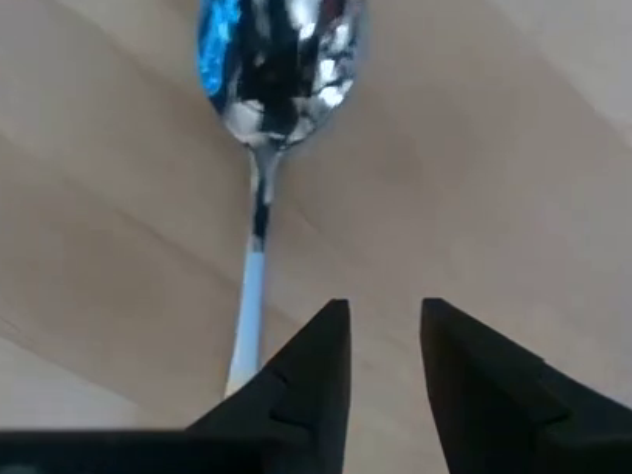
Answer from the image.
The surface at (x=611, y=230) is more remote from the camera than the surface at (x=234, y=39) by 4 cm.
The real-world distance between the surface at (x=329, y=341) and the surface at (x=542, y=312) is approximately 10 cm.
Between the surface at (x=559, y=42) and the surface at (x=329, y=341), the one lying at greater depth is the surface at (x=559, y=42).
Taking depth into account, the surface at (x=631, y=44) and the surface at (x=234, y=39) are 10 cm apart.
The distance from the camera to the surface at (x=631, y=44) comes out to 13 cm.
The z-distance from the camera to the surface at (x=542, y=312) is 16 cm.
